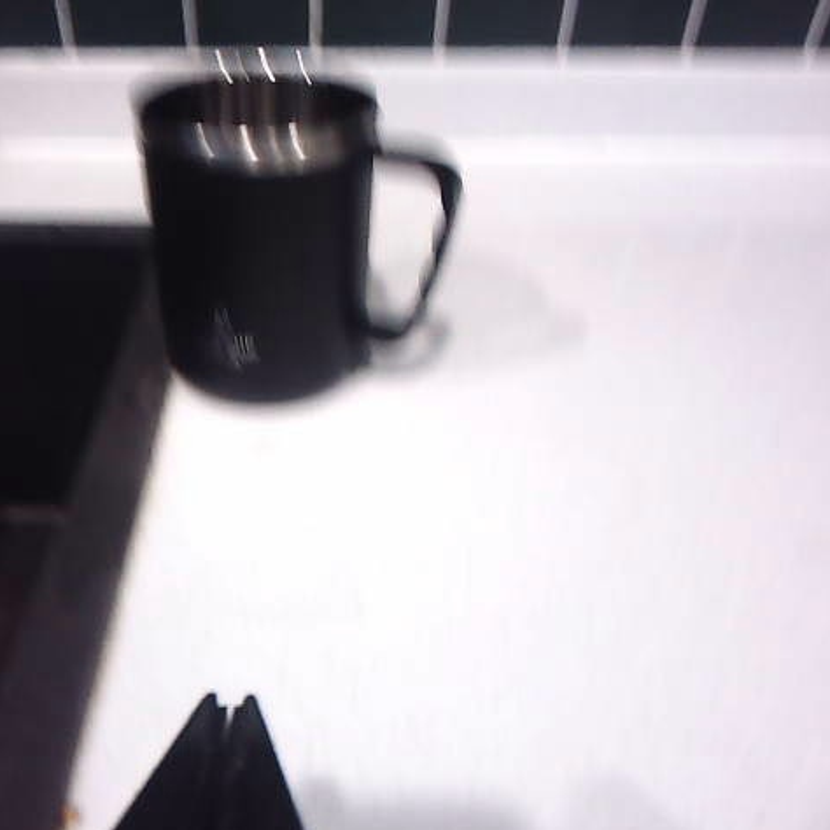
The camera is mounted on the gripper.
Along the camera's viewing axis, the mug is 263 mm out.
From the image, the width of the mug is estimated at 107 mm.
